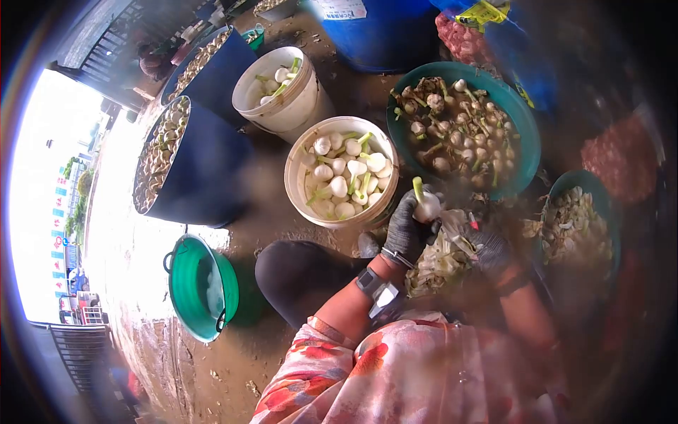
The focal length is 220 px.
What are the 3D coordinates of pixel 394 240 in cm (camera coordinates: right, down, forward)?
(8.7, 3.9, 34.2)

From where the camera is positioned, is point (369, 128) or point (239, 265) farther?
point (239, 265)

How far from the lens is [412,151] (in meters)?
0.661

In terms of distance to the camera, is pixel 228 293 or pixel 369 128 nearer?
pixel 369 128

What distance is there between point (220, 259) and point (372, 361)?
0.879 meters

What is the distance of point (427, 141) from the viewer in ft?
2.181

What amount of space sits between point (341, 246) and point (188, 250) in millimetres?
874

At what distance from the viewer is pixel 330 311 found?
338 mm

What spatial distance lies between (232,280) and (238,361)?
502mm

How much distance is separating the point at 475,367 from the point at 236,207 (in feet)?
3.485

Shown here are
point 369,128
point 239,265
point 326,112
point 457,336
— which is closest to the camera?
point 457,336

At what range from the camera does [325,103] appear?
770mm

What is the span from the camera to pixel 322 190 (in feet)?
2.028

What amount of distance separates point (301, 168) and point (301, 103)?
233 millimetres

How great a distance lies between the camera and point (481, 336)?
0.213 m

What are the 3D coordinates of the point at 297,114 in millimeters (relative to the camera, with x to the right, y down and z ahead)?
(-148, -350, 677)

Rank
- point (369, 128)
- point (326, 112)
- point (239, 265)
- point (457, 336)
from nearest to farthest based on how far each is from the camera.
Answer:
point (457, 336) < point (369, 128) < point (326, 112) < point (239, 265)

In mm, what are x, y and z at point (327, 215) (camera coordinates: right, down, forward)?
(-33, -2, 566)

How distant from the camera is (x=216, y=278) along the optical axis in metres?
1.001

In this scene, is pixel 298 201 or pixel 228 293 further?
pixel 228 293

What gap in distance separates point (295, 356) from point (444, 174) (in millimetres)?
628

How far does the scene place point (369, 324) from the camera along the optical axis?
0.327 metres

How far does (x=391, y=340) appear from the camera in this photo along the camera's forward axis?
0.783 ft
